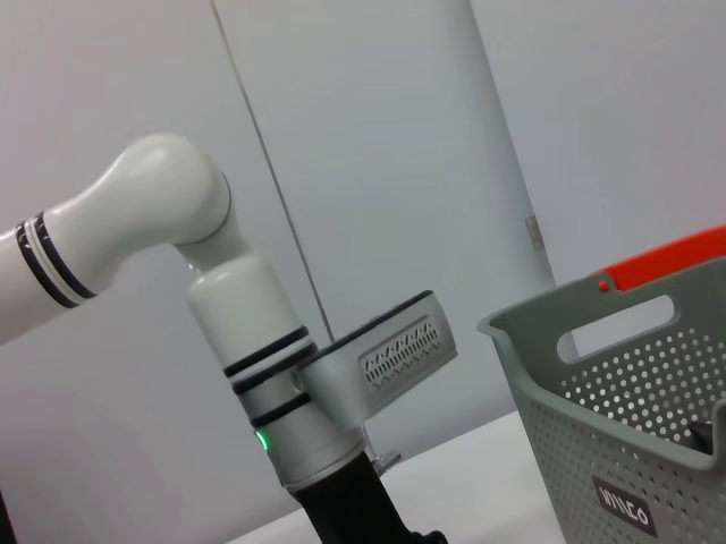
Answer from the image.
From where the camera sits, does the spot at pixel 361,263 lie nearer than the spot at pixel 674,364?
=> No.
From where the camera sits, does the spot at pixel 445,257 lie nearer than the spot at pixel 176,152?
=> No.
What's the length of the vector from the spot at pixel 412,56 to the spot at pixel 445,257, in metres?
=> Approximately 0.250m.
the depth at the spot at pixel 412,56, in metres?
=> Approximately 0.834m.
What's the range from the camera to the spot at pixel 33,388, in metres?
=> Approximately 0.760m.
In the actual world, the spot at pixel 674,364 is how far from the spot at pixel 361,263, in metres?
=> Approximately 0.381m.
